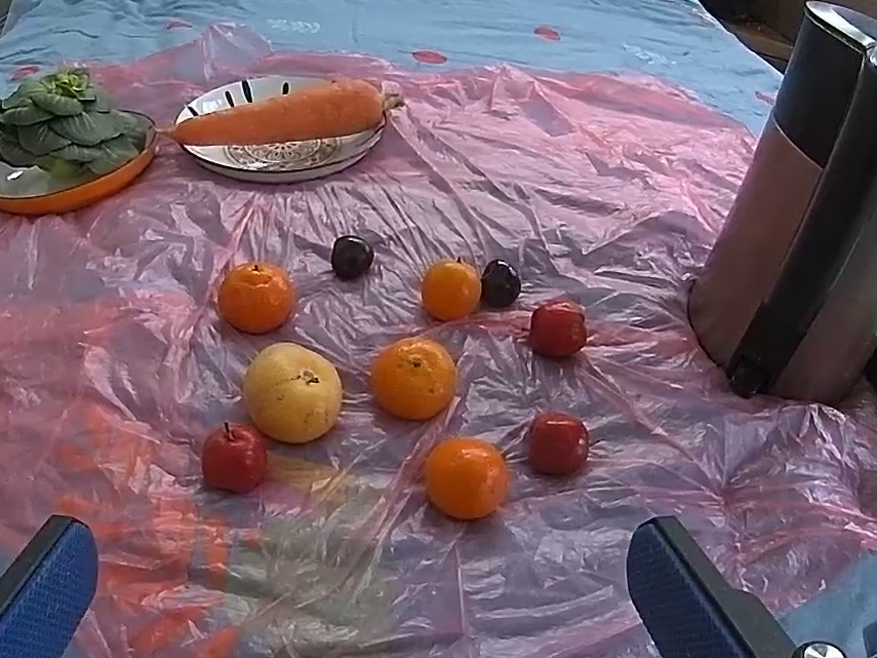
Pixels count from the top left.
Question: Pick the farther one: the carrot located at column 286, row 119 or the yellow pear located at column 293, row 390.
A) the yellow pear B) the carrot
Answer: B)

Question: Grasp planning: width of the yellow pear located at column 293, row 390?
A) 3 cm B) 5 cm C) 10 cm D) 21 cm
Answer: B)

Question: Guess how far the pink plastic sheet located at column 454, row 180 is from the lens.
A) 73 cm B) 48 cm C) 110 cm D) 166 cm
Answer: B)

